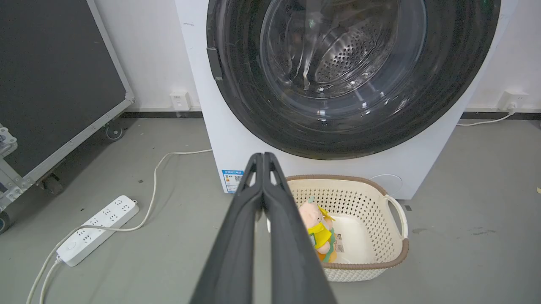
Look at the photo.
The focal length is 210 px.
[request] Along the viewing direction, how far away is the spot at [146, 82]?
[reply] ~1.086 m
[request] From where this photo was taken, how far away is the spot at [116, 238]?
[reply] ~0.635 m
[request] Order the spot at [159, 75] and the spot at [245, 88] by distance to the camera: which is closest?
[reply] The spot at [245, 88]
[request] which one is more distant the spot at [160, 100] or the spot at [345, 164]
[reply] The spot at [160, 100]
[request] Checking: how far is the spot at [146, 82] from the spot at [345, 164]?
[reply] ~1.076 m
